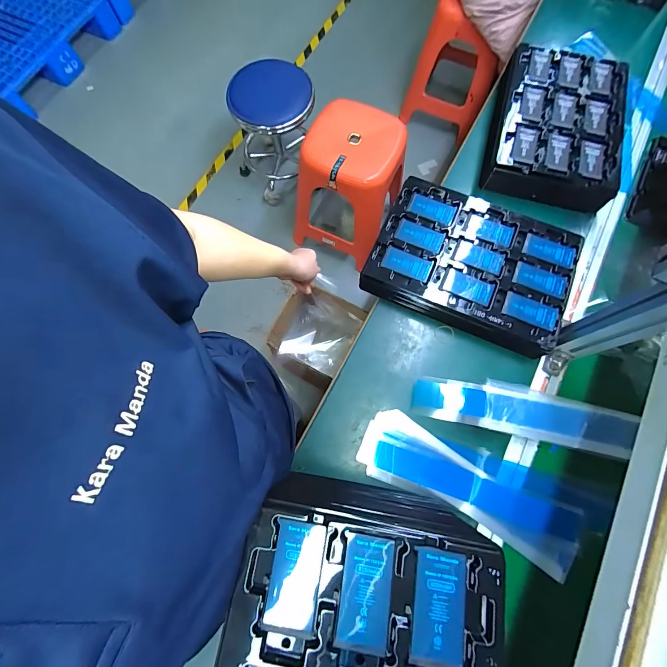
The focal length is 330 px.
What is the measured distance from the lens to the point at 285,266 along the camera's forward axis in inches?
21.07

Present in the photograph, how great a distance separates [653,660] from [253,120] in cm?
146.6

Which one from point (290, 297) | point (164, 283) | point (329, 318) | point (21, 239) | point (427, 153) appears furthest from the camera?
point (427, 153)

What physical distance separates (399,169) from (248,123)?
1.811ft

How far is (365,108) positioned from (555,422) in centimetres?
101.9

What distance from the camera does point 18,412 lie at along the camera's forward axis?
13.5cm

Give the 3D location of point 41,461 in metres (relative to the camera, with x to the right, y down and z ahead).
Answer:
(-0.125, 0.054, 0.141)

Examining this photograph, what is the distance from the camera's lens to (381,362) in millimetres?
579

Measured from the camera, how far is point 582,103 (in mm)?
647

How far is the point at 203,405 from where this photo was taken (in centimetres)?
21.3

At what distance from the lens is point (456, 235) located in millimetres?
589

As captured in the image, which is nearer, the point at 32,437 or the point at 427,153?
the point at 32,437

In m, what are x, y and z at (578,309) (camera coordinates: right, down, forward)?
(0.431, -0.043, 0.582)

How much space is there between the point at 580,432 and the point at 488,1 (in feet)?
4.44

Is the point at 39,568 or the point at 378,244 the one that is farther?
the point at 378,244

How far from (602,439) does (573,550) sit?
169mm

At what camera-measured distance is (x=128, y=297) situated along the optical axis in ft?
0.57

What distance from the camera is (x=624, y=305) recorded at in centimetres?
43.4

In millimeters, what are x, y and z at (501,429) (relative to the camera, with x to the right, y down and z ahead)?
(262, 149, 513)

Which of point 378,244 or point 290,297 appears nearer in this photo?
point 378,244

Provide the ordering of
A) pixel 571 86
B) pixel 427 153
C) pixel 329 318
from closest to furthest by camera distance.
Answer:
pixel 571 86 < pixel 329 318 < pixel 427 153

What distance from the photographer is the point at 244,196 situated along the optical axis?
1462mm

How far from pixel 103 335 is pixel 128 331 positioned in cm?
1.3
